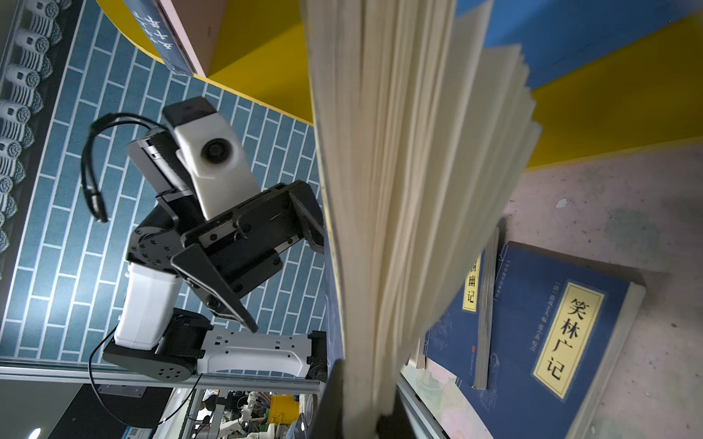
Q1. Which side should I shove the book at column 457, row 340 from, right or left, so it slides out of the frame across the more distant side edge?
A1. right

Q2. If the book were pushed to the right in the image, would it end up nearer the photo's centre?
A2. no

